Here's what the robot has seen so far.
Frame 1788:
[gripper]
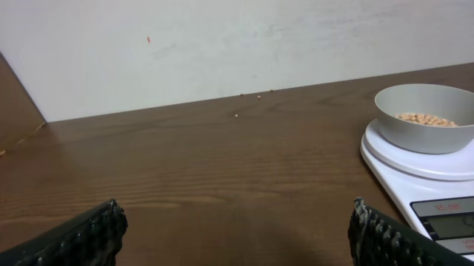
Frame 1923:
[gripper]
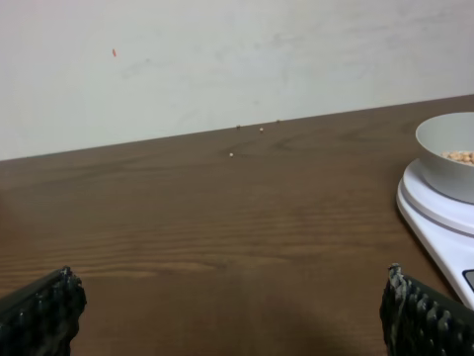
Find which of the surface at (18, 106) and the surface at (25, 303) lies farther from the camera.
The surface at (18, 106).

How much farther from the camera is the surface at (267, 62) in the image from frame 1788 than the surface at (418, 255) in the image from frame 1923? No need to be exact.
278 mm.

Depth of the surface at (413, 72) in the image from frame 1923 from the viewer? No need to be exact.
568 mm.

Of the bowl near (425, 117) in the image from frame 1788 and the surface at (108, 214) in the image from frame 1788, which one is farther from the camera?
The bowl near (425, 117) in the image from frame 1788.

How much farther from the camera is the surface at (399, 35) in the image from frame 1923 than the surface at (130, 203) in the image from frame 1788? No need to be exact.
193 mm.

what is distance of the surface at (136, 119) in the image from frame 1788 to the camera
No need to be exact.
582 mm.

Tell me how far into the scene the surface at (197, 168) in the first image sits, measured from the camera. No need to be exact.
389 mm.

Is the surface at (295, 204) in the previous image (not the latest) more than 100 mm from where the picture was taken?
Yes.

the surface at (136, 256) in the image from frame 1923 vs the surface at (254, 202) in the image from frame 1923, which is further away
The surface at (254, 202) in the image from frame 1923.

